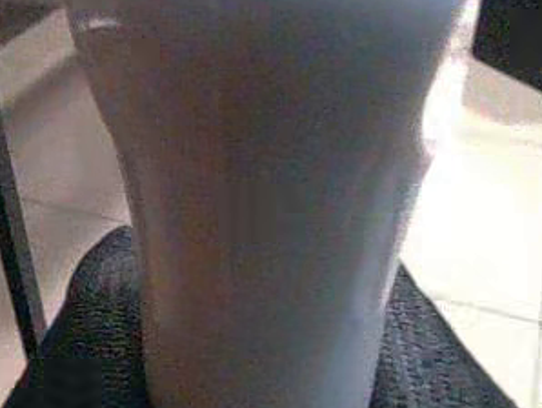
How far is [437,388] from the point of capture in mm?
65

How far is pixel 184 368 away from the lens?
0.188 ft

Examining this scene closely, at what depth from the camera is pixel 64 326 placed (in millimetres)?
68

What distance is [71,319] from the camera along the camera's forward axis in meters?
0.068

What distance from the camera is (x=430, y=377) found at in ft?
0.217

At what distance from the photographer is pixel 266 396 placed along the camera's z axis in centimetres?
5.6
